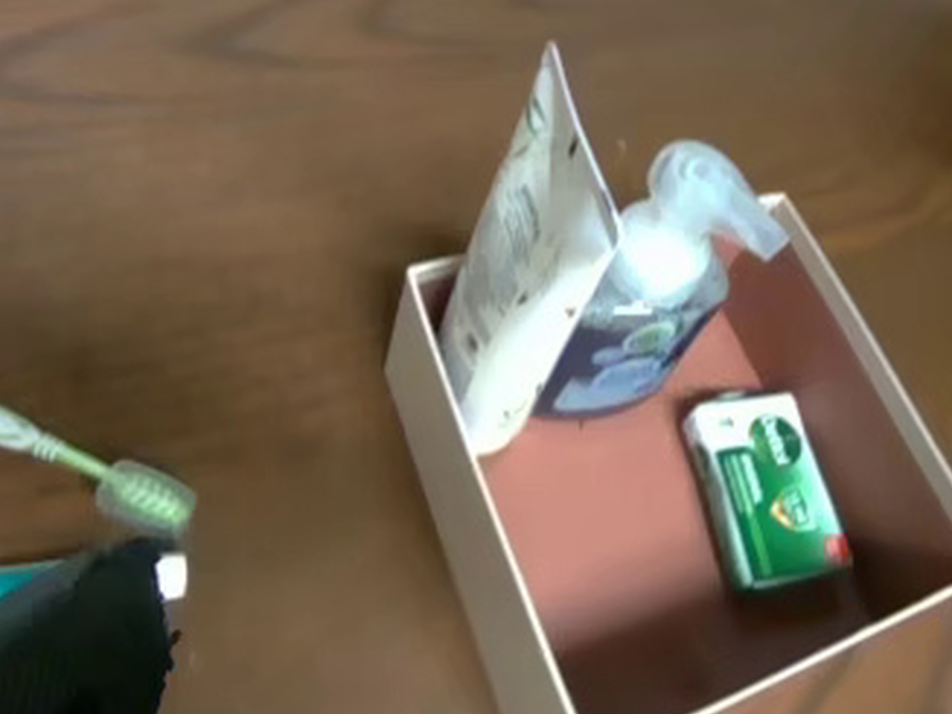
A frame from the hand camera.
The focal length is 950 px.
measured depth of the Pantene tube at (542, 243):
29.7 centimetres
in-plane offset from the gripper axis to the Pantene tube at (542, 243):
Left: 1.7 centimetres and down: 5.8 centimetres
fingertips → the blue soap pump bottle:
28.0 centimetres
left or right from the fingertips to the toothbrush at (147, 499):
Left
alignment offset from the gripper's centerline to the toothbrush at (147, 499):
Left: 17.5 centimetres and down: 17.8 centimetres
